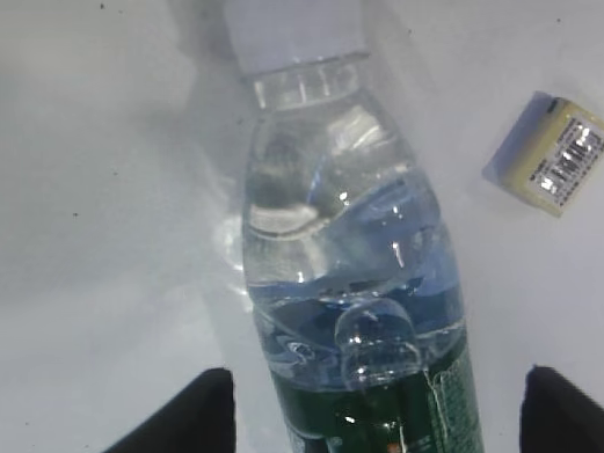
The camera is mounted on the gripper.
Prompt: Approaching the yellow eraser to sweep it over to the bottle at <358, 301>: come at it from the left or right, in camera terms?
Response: Right

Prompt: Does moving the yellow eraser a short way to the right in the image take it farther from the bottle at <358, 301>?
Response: Yes

